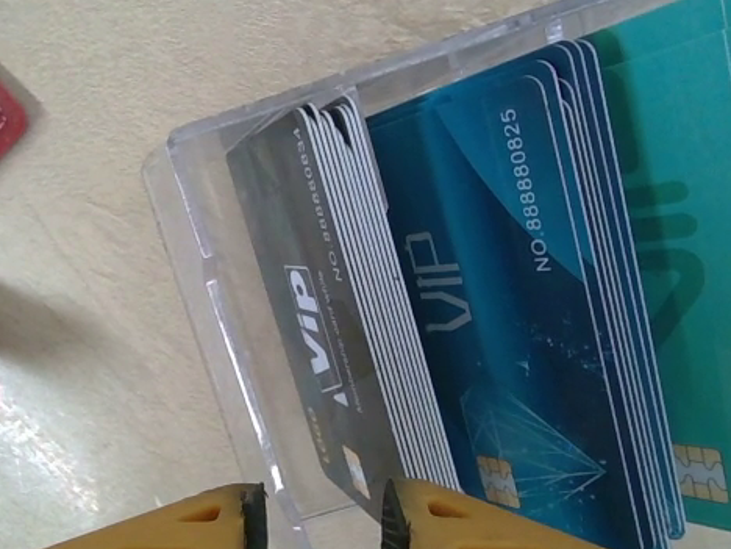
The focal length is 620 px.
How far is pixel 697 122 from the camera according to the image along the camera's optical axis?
9.9 cm

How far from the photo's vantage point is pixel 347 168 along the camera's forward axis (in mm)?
103

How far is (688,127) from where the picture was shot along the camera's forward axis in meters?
0.100

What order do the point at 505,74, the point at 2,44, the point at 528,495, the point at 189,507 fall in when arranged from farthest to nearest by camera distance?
the point at 2,44 > the point at 528,495 > the point at 505,74 > the point at 189,507

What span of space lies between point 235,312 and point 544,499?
86 mm

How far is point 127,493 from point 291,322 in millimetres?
73

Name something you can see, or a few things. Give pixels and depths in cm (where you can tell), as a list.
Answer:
- credit cards (481,308): 11.6 cm
- clear tray (202,229)

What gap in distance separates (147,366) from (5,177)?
0.197 feet

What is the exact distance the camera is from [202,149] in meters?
0.152

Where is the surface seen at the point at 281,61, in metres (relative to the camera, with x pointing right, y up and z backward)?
(-0.021, 0.052, -0.151)

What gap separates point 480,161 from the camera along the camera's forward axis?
0.107 metres

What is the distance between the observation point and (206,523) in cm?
7.4

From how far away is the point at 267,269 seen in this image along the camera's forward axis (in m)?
0.146

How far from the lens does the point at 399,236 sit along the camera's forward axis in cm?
12.5

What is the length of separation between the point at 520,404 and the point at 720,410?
0.033 m

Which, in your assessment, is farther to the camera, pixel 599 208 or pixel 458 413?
pixel 458 413

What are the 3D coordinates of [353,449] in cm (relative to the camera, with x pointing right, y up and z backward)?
(-0.3, -3.7, -12.9)

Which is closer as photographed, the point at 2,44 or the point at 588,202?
the point at 588,202
